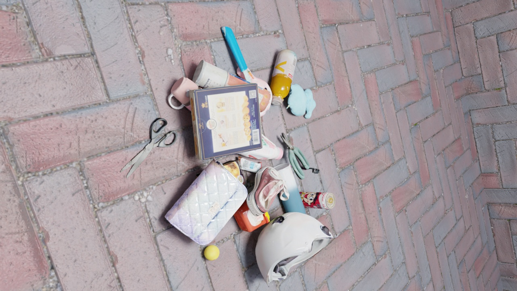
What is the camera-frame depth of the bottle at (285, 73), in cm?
121.3
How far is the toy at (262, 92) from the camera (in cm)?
113.0
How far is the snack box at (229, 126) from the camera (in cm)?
97.3
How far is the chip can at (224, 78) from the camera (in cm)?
103.4
